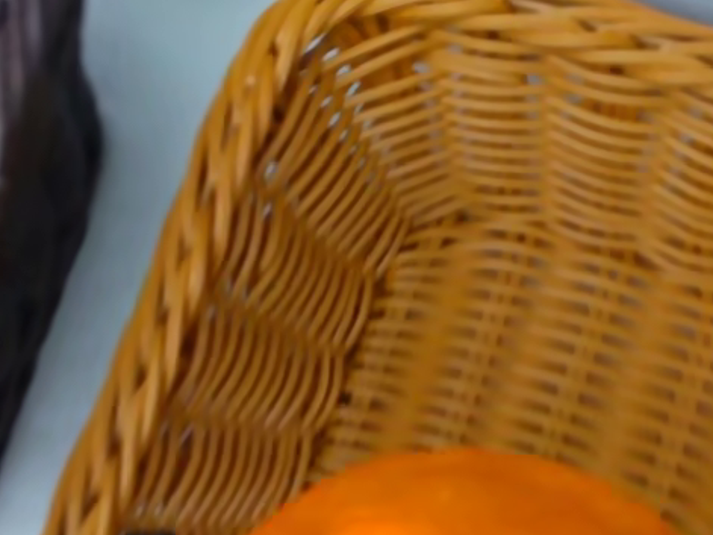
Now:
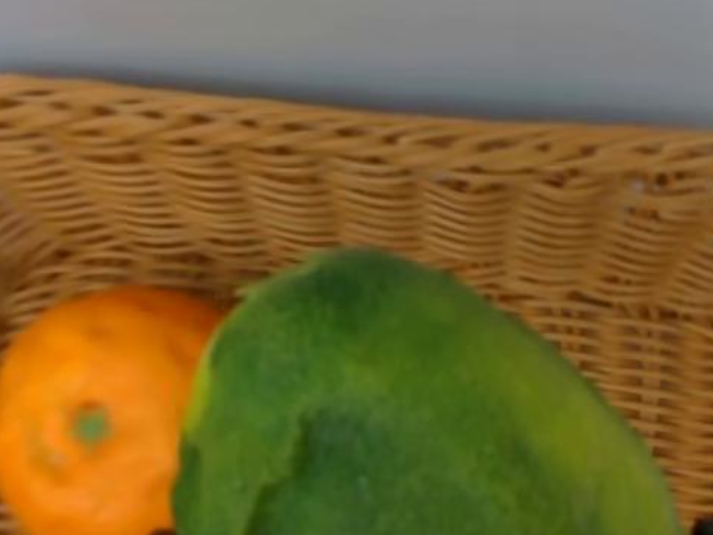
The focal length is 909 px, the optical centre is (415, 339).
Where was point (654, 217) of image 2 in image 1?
out of view
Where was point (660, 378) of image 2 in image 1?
out of view
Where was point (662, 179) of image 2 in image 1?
out of view
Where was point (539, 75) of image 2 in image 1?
out of view
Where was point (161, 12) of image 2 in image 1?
out of view
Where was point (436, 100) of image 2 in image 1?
out of view
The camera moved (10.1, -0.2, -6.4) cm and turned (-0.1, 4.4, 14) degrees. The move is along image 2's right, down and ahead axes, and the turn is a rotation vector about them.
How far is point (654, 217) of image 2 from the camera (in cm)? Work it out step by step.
In image 1: out of view, so can't triangulate
Depth ≈ 26.8 cm
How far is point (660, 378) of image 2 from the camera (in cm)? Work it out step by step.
In image 1: out of view, so can't triangulate
Depth ≈ 29.5 cm
